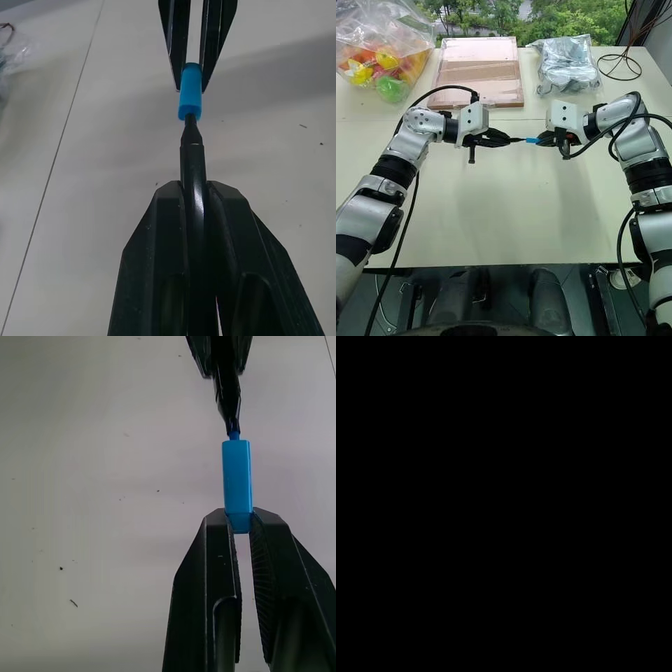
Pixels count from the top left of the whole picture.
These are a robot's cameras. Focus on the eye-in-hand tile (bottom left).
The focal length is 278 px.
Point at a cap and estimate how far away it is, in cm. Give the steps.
Position in the image: (236, 483)
Endpoints: (235, 439), (240, 532)
Size in pixels = √((240 - 235)² + (532 - 439)²) = 93 px
Actual size ≈ 3.5 cm
Distance from the camera = focal length · actual size / size in pixels = 278 · 3.5 / 93 = 10.5 cm
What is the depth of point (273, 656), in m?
0.069
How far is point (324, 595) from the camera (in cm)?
6.2
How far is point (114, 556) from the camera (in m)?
0.174
